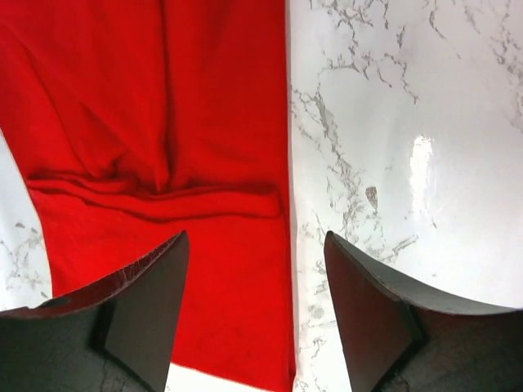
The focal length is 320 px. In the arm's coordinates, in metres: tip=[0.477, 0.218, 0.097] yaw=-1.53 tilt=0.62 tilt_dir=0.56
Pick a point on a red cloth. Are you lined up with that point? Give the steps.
Red cloth: at (144, 106)
Spot straight below the gripper: (295, 190)
Offset right in the image ~ -0.105 m
Offset up in the image ~ 0.055 m
Image right, in the arm's axes = (cos(yaw), sin(yaw)) = (cos(-1.53), sin(-1.53)) = (0.041, -0.999)
Image up, in the arm's axes = (-sin(yaw), cos(yaw)) = (0.999, 0.041)
Move = offset right * image right + offset up * image up = -0.105 * (0.041, -0.999) + 0.055 * (0.999, 0.041) = (0.051, 0.107) m
New position = tip + move = (0.477, 0.218) + (0.051, 0.107) = (0.528, 0.325) m
Distance to move = sqrt(0.051**2 + 0.107**2) = 0.119 m
Lined up (within 0.02 m)? 0.119 >= 0.02, so no
